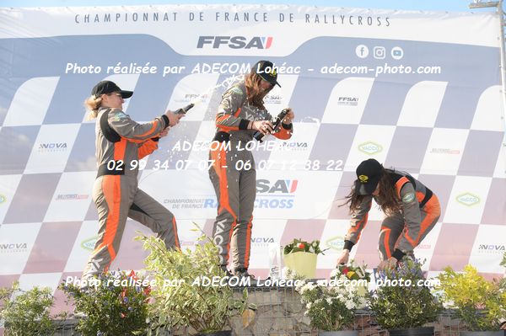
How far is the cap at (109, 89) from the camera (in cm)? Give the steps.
Edges: (92, 89), (133, 91)
Physical size ≈ 28.6 cm
Apparent size = sqrt((133 - 92)^2 + (91 - 89)^2) = 41 px
Focal length ≈ 1050 px
Distance = focal length * physical size / apparent size = 1050 * 28.6 / 41 = 732.4 cm
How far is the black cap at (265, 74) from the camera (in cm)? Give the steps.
Edges: (254, 64), (280, 86)
Physical size ≈ 24.2 cm
Apparent size = sqrt((280 - 254)^2 + (86 - 64)^2) = 34 px
Distance = focal length * physical size / apparent size = 1050 * 24.2 / 34 = 747.4 cm
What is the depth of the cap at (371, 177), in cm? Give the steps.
Edges: (369, 158), (369, 195)
Physical size ≈ 25.0 cm
Apparent size = 195 - 158 = 37 px
Distance = focal length * physical size / apparent size = 1050 * 25.0 / 37 = 709.5 cm
